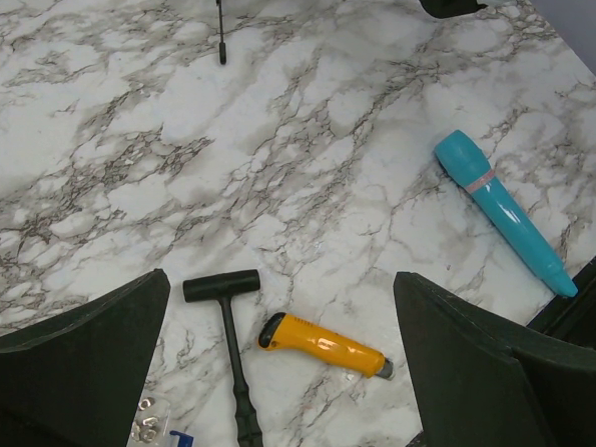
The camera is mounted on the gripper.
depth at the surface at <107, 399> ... 10.3 centimeters
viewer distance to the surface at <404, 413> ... 38.8 centimeters
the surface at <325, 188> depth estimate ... 44.7 centimeters
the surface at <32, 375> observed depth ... 7.4 centimeters
